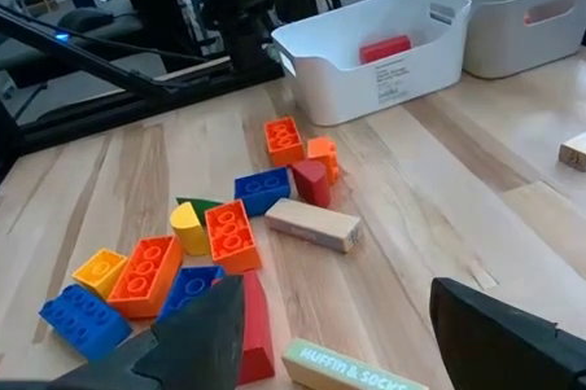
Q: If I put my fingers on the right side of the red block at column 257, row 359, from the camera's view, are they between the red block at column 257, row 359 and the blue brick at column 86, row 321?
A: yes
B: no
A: B
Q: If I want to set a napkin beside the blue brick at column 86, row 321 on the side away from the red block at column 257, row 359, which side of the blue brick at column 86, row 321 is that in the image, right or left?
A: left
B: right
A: A
